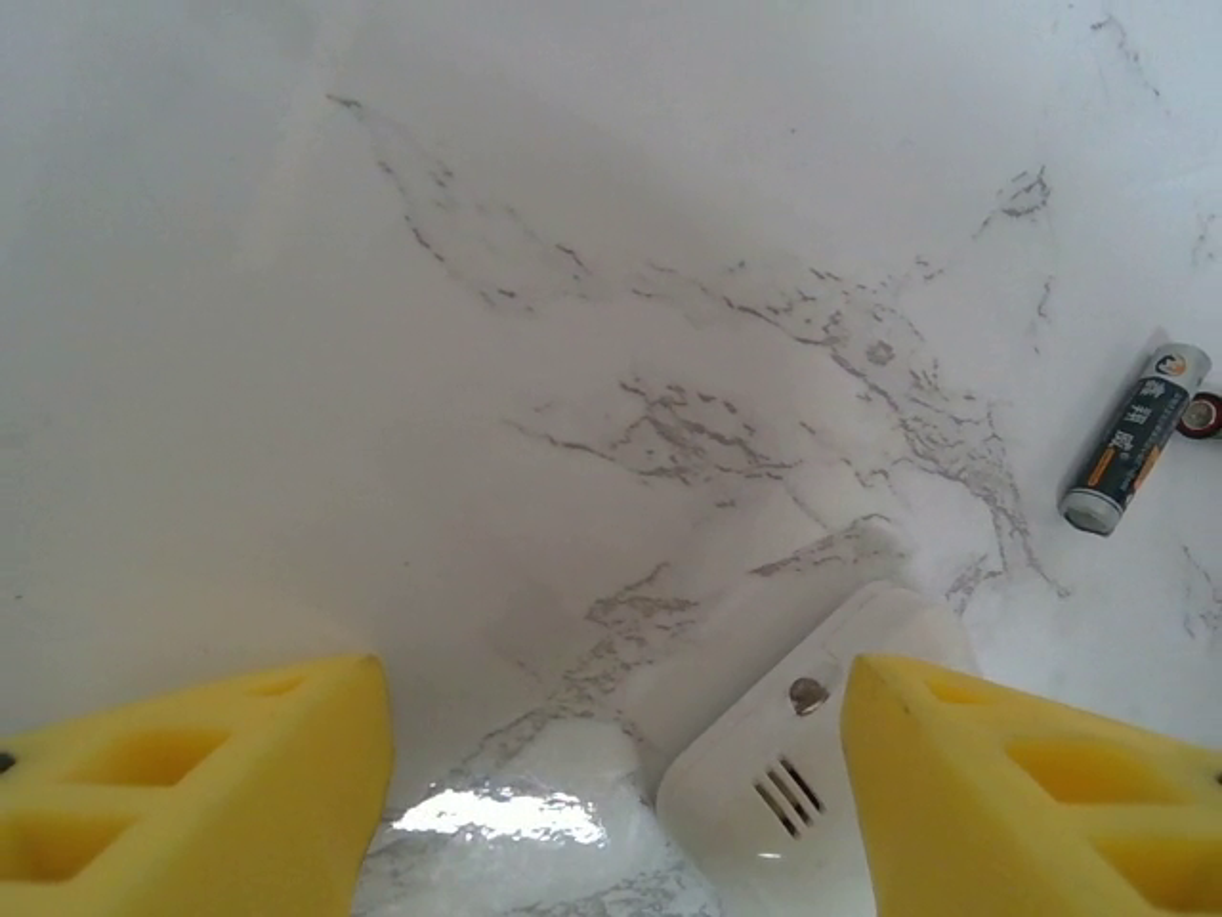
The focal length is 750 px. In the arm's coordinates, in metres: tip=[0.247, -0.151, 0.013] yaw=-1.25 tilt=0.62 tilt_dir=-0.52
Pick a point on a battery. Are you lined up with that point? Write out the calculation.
Battery: pixel (1104, 486)
Going straight down, the gripper lands at: (585, 663)
Error right in the picture ~ 0.103 m
Error up in the picture ~ 0.019 m
Picture right, in the arm's axes = (cos(yaw), sin(yaw)) = (cos(-1.25), sin(-1.25)) = (0.315, -0.949)
Picture up, in the arm's axes = (-sin(yaw), cos(yaw)) = (0.949, 0.315)
Move = error right * picture right + error up * picture up = 0.103 * (0.315, -0.949) + 0.019 * (0.949, 0.315) = (0.050, -0.092) m
Goal = tip + move = (0.247, -0.151) + (0.050, -0.092) = (0.297, -0.243) m
Distance to move = sqrt(0.050**2 + (-0.092)**2) = 0.105 m
Lined up (within 0.02 m)? 0.105 >= 0.02, so no
